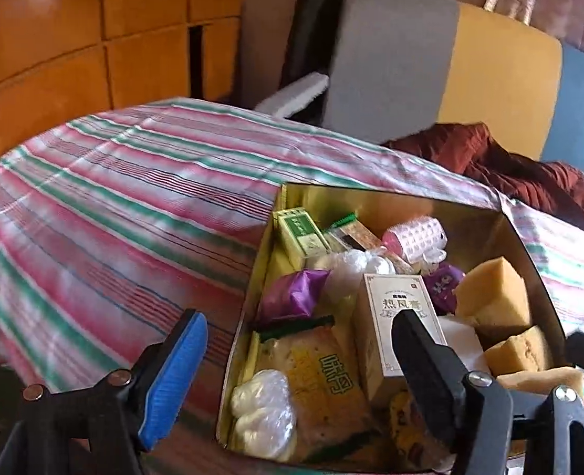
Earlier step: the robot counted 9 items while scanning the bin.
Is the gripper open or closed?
Open.
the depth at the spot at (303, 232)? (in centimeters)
The range from the camera to the spot at (303, 232) is 32.0 centimeters.
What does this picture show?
An open gripper is held over a bin of assorted packets, boxes and other small items, which sits on a striped cloth with a dark red fabric behind it.
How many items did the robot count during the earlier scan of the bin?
The robot counted 9 items.
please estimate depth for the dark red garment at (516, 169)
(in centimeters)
The camera sees the dark red garment at (516, 169) at a depth of 55.6 centimeters.
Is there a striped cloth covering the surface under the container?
Yes, there is.
